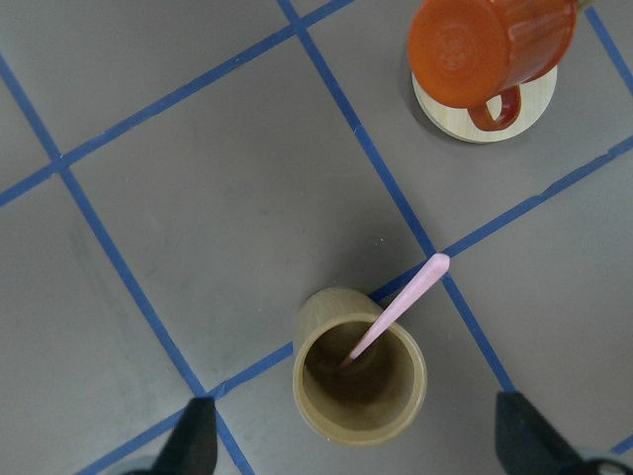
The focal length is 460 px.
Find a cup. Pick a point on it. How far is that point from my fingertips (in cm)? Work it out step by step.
Where the fingertips would meet: at (352, 403), depth ≈ 16.0 cm
Cup: at (361, 405), depth ≈ 32.7 cm
Forward = object depth - fingertip depth = 32.7 - 16.0 = 16.7 cm
Right of the fingertips ≈ 1.9 cm
Down from the fingertips ≈ 6.2 cm
Total distance = √(forward² + right² + down²) = √(16.7² + 1.9² + 6.2²) = 17.9 cm
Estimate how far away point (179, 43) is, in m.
0.394
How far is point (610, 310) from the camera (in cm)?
41.7
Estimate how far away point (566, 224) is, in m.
0.413
